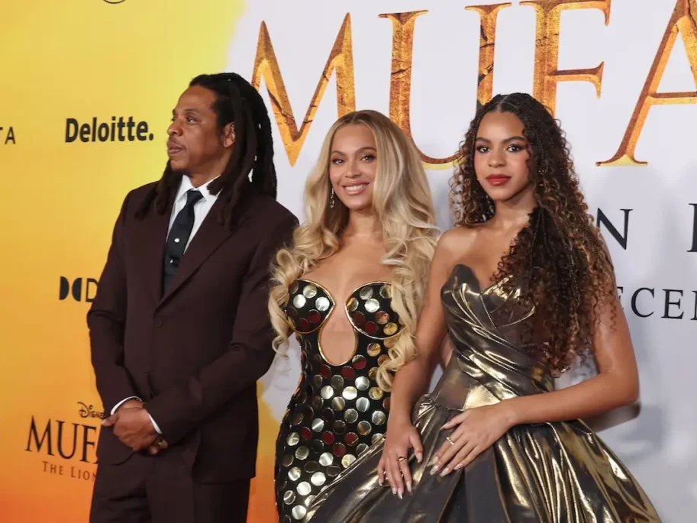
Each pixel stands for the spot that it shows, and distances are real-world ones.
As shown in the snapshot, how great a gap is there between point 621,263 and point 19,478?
10.3 ft

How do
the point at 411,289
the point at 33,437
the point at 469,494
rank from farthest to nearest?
1. the point at 33,437
2. the point at 411,289
3. the point at 469,494

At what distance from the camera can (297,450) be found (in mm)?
3143

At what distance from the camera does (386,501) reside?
2.57m

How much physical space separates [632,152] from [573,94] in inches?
11.6

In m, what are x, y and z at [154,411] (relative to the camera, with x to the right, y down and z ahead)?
(-0.63, 0.49, 3.07)

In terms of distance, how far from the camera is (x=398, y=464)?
2625 mm

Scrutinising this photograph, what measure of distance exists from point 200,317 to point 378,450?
0.81 meters

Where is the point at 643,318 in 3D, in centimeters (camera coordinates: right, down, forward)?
(100, 19, 317)

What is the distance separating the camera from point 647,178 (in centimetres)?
316

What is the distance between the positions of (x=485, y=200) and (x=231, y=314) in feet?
3.18

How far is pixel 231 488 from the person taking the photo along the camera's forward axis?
3.23 m

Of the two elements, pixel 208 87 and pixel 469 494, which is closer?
pixel 469 494

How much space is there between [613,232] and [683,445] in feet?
2.44

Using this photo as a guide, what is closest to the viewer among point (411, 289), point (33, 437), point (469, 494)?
point (469, 494)

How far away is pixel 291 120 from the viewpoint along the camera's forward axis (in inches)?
153

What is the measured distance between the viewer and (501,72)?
3.40 metres

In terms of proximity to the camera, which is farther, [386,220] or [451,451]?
[386,220]

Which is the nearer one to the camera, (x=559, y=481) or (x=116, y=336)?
(x=559, y=481)

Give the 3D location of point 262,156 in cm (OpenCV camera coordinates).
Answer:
(-32, -40, 356)

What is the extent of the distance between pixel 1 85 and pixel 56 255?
0.94 m

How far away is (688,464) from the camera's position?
3.09 meters

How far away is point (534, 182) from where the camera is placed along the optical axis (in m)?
2.78
